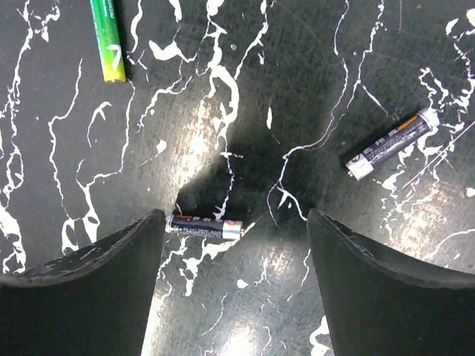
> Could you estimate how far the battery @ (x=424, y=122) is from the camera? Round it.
approx. 0.12 metres
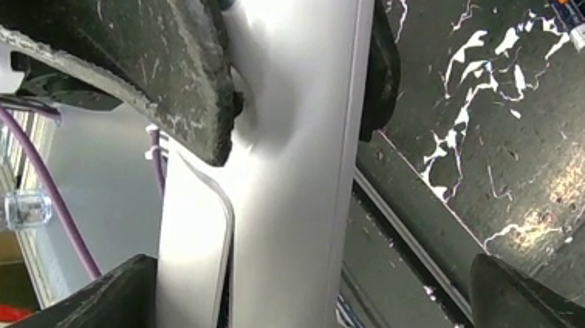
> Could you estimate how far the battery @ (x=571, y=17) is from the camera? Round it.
approx. 0.26 metres
